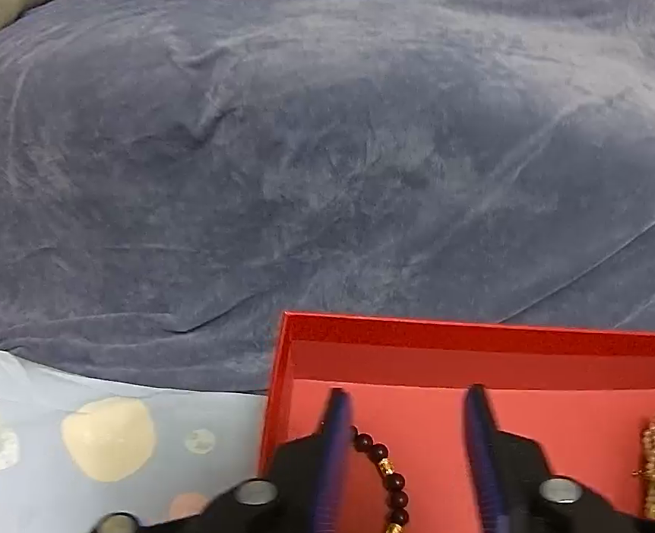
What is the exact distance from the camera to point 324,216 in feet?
1.957

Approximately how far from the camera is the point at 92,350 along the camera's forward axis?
724 mm

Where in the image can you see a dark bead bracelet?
[393, 497]

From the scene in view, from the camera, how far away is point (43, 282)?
0.713m

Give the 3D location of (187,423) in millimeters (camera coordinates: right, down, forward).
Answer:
(-67, 71, 205)

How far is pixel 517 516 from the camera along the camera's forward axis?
0.068m

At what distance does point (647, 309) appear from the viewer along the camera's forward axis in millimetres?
579

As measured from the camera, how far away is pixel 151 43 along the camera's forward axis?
1.807ft

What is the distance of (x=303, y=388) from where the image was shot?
21.8 centimetres

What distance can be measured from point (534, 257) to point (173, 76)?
522 millimetres

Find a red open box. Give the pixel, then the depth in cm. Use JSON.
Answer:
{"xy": [504, 330], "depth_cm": 18.8}

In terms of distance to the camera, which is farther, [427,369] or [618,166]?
[618,166]

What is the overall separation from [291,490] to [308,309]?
57.1cm

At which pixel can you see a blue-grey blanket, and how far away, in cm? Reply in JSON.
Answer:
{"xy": [392, 96], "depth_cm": 52.2}

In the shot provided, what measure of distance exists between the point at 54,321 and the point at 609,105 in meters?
0.929

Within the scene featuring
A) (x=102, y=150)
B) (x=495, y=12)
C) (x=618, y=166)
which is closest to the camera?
(x=618, y=166)

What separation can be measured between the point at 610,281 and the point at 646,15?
0.603 meters

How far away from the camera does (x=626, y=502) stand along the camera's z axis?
0.559ft

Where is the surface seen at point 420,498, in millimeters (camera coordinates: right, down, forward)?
(37, 99, 181)
